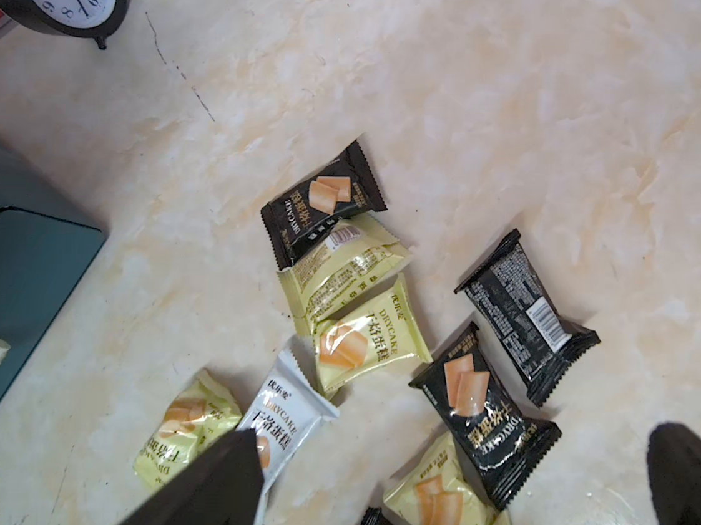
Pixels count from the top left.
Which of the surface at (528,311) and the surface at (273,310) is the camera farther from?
surface at (273,310)
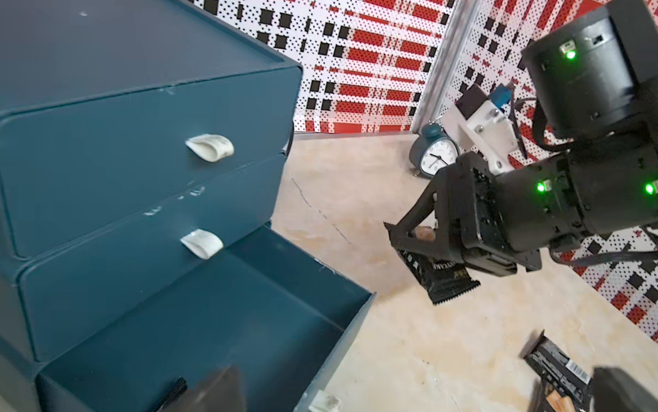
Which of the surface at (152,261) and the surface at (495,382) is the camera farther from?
surface at (495,382)
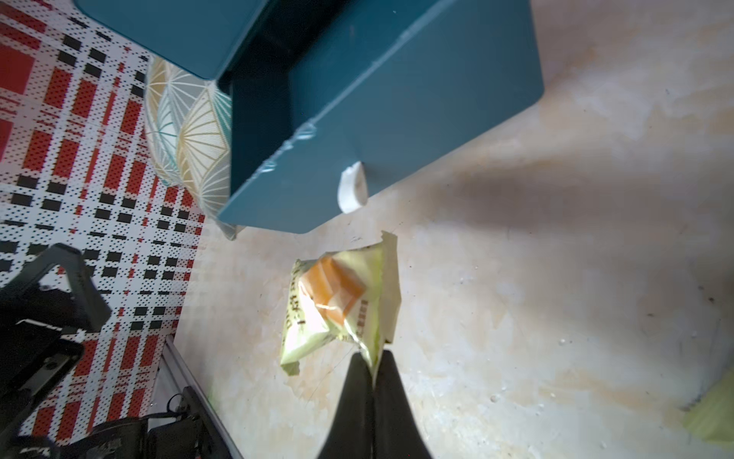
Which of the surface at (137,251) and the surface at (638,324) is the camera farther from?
surface at (137,251)
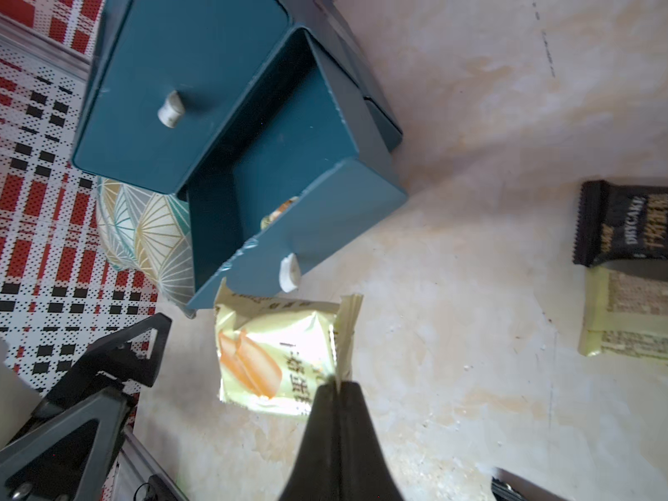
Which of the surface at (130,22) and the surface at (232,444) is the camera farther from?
surface at (232,444)
